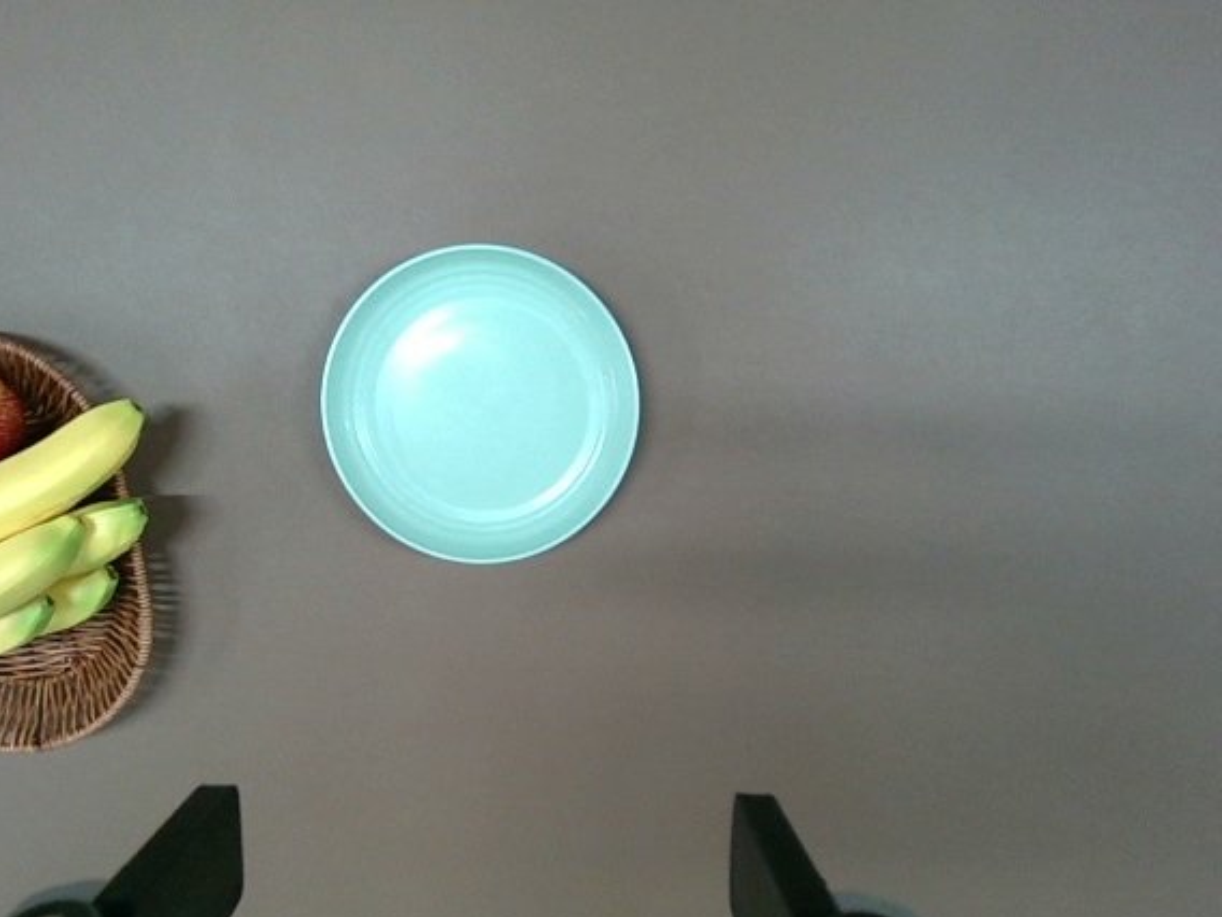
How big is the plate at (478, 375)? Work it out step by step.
True size ≈ 19.9 cm
Edges: (479, 244), (479, 562)
Size in the image = 562 - 244 = 318 px
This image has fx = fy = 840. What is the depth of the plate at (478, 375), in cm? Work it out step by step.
Distance = focal length × true size / size in the image = 840 × 19.9 / 318 = 52.6 cm
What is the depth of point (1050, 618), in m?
0.586
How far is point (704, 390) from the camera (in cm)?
54.6
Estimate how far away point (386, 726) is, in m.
0.595
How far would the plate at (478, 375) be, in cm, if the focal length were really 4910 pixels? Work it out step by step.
Distance = focal length × true size / size in the image = 4910 × 19.9 / 318 = 307.3 cm
